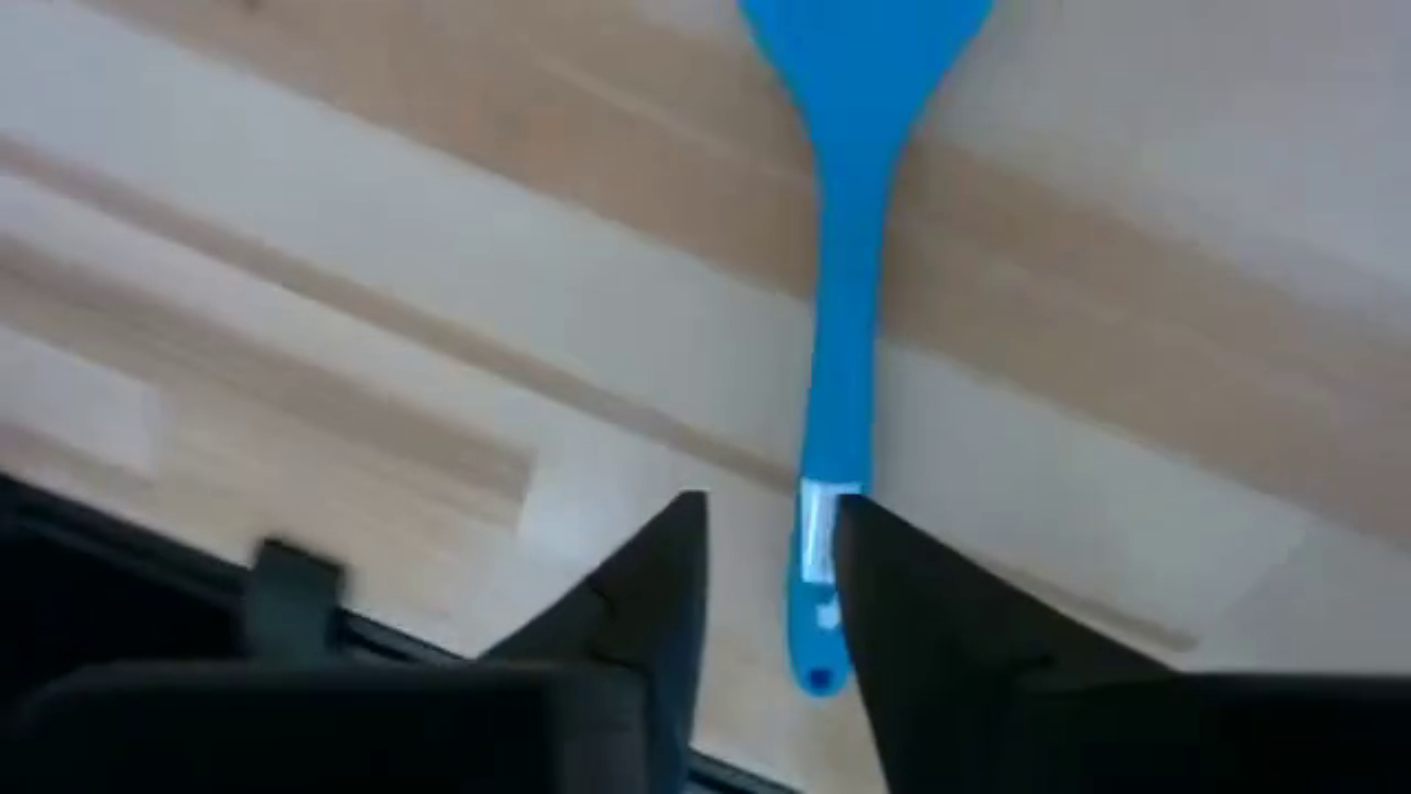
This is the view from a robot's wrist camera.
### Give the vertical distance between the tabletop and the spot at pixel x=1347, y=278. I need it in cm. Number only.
0.0

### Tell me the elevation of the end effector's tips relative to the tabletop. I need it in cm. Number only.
4.7

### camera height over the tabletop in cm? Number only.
13.5

